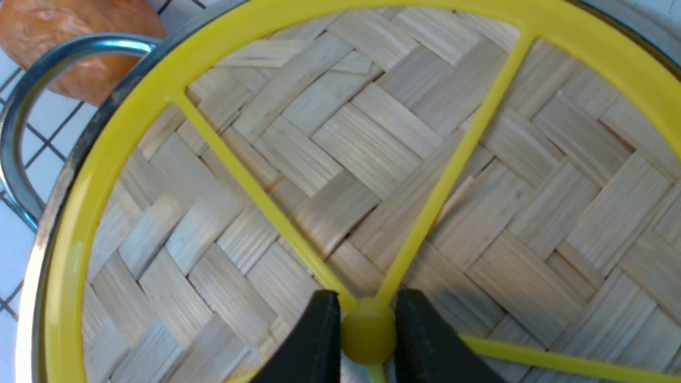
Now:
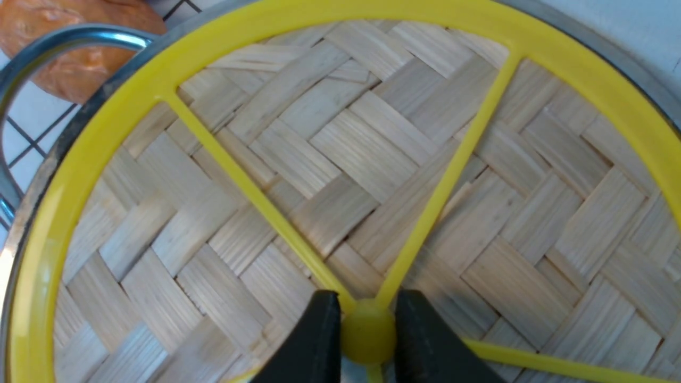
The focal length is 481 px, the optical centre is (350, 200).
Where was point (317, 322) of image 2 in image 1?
on the gripper
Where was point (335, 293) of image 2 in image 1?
on the gripper
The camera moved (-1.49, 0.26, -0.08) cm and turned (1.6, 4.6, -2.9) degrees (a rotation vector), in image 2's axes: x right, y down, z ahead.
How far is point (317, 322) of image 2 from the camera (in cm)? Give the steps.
Same point in image 1: it moves with the camera, so can't triangulate
Estimated depth: about 9.7 cm
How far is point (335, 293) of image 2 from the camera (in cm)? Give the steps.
Same point in image 1: it moves with the camera, so can't triangulate
Estimated depth: about 11.1 cm
